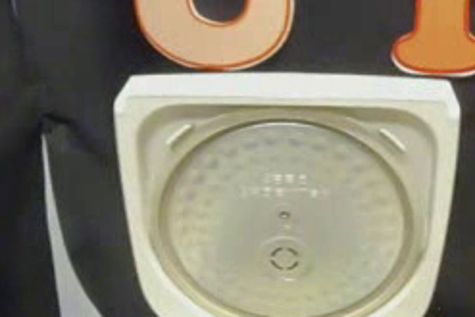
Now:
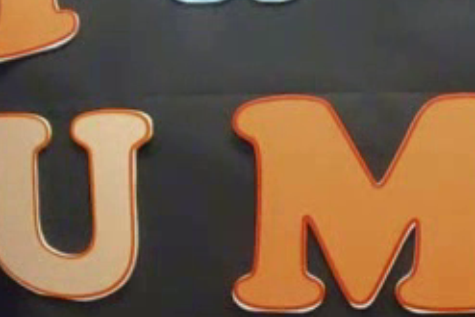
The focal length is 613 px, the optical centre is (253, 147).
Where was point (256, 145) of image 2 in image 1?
out of view
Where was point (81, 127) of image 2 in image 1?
out of view
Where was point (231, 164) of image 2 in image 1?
out of view
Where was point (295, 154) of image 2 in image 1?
out of view
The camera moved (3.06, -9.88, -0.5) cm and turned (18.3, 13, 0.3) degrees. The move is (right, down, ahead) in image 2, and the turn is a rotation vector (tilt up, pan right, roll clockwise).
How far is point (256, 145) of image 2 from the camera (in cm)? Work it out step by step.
In image 1: out of view, so can't triangulate
Depth by eye: about 83.9 cm
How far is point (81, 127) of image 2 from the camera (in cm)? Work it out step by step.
In image 1: out of view, so can't triangulate
Depth by eye: about 92.8 cm
